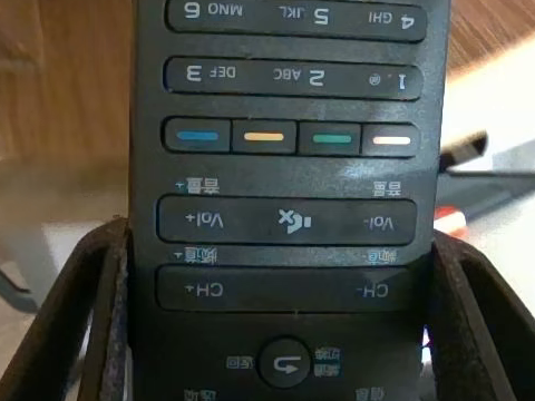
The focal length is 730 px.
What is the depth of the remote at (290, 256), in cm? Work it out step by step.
Actual size ≈ 4.4 cm
Edges: (131, 253), (430, 260)
Size in pixels = √((430 − 131)² + (260 − 253)²) = 299 px
Depth = focal length × actual size ÷ size in pixels = 730 × 4.4 ÷ 299 = 10.7 cm
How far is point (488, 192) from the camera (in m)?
0.340
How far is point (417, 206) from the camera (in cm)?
10.7
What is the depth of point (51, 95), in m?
0.181
